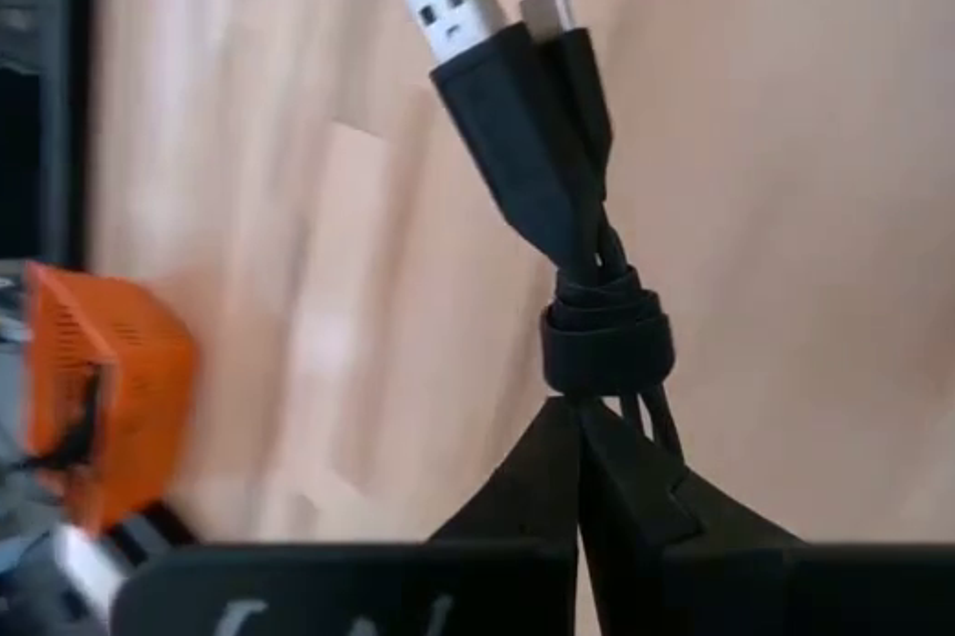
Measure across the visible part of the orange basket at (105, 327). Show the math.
Physical size ≈ 16.8 cm
Edges: (108, 527), (113, 279)
Size in pixels = √((113 − 108)² + (527 − 279)²) = 248 px
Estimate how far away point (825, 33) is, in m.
0.17
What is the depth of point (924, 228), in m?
0.16
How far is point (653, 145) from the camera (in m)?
0.20
